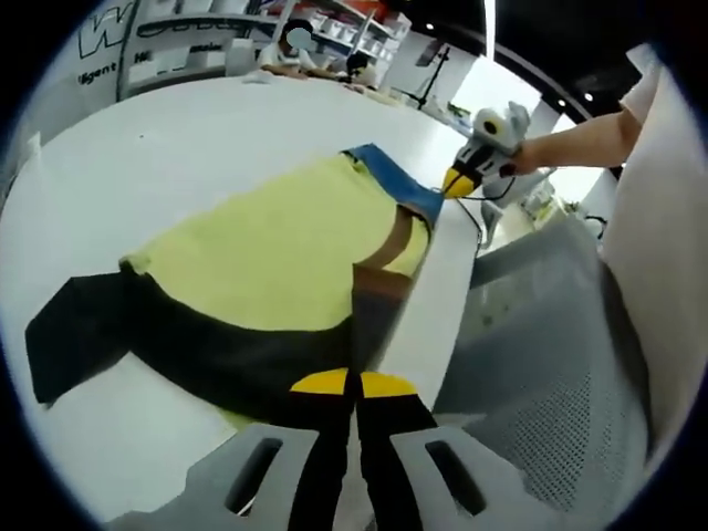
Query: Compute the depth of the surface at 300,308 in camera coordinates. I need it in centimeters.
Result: around 17.4 cm
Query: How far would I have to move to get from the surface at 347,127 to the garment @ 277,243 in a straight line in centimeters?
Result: around 45.4 cm
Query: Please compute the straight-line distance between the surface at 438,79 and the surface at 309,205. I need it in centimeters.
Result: around 593.0 cm
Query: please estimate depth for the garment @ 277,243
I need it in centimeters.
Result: around 20.5 cm
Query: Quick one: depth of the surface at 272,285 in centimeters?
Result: around 17.8 cm
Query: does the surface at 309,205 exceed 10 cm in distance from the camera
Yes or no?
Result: yes
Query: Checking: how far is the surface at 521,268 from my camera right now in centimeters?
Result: around 25.8 cm
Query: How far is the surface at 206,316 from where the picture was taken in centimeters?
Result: around 13.8 cm
